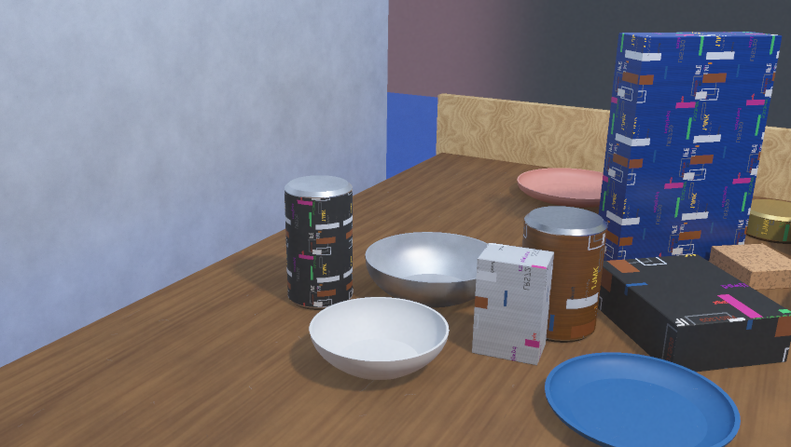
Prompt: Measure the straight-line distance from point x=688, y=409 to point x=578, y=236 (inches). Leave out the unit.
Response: 6.5

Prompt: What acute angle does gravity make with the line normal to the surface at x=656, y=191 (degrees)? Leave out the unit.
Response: 90

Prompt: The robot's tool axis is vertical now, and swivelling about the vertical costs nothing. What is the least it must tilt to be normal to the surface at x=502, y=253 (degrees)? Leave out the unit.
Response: 0

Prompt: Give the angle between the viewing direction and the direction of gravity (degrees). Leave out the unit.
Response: 71

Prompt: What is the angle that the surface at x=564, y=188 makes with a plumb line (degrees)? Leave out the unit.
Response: 90

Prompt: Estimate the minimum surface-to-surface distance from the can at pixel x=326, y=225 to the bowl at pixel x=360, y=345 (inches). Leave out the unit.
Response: 2.2

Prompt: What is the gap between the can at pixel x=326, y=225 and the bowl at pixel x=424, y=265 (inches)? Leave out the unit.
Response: 0.5

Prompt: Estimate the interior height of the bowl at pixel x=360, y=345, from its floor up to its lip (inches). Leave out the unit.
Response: 1.2

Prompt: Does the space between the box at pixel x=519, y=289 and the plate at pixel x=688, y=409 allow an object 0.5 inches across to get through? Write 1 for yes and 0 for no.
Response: 1

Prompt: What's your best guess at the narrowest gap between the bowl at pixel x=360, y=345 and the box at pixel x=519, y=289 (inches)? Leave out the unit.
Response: 1.0

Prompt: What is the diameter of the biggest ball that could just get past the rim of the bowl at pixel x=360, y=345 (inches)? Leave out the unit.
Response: 4.4

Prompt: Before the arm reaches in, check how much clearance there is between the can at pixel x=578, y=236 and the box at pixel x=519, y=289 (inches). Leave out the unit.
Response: 0.2

